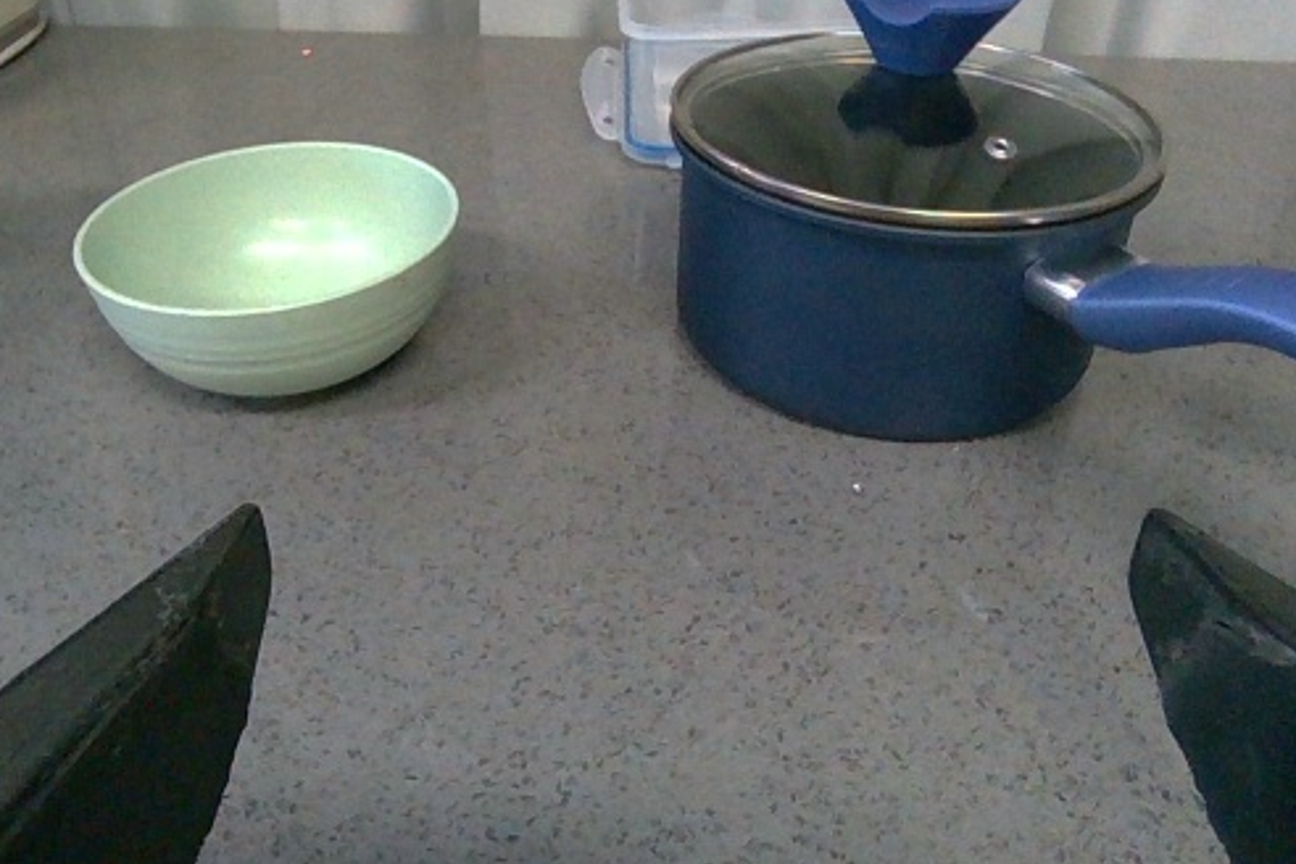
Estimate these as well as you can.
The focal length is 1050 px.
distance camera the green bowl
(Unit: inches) 17.0
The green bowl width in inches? 4.9
